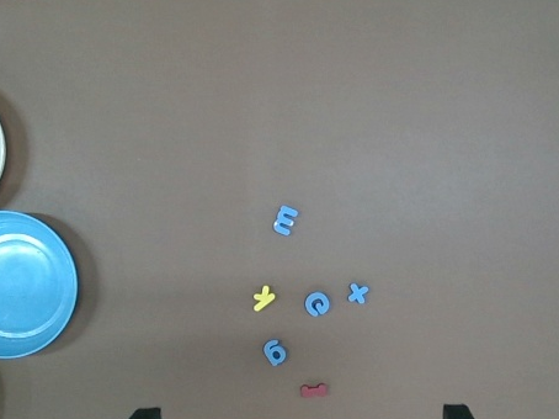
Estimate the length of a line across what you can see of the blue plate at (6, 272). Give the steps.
True span ≈ 19.7 cm
Opposite edges: (7, 211), (7, 357)
Span in the image = 357 − 211 = 146 px
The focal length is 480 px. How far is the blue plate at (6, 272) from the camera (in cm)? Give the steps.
Distance from the camera = focal length × true span ÷ span in the image = 480 × 19.7 ÷ 146 = 64.8 cm
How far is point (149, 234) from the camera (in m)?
0.652
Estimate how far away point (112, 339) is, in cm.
65.7
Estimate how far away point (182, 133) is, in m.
0.647
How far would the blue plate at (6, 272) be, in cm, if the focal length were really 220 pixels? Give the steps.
Distance from the camera = focal length × true span ÷ span in the image = 220 × 19.7 ÷ 146 = 29.7 cm
